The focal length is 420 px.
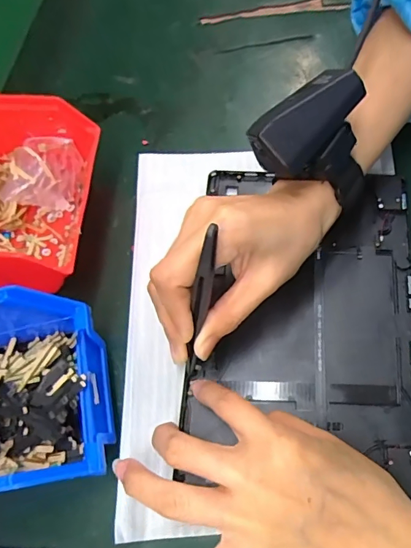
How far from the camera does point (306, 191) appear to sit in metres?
0.264

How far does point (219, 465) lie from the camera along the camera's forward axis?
19.4 centimetres

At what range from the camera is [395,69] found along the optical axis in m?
0.279

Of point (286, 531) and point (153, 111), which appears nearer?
point (286, 531)

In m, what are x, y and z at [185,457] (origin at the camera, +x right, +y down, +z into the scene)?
(-0.008, 0.093, 0.199)

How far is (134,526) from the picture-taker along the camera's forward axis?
0.238 metres

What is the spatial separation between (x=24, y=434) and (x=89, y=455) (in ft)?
0.150

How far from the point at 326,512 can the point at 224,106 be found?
333mm

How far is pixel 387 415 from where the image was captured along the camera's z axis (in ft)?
0.785

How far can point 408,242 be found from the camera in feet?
0.963

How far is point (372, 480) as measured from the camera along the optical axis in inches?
7.20

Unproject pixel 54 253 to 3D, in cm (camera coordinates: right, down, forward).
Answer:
(-10.5, -0.8, 34.7)

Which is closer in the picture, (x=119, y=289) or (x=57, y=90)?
(x=119, y=289)

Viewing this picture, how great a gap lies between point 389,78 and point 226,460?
0.857ft

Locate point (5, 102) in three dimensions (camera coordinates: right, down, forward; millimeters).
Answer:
(-124, -106, 333)

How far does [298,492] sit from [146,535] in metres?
0.110

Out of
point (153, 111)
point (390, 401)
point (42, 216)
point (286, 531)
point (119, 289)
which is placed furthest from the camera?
point (153, 111)

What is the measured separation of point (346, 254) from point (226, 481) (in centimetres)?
18.4

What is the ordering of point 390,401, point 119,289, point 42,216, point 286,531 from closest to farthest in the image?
point 286,531, point 390,401, point 119,289, point 42,216

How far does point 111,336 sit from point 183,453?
0.128m

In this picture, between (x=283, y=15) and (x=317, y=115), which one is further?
(x=283, y=15)

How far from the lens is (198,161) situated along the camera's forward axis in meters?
0.359

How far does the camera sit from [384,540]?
0.546ft
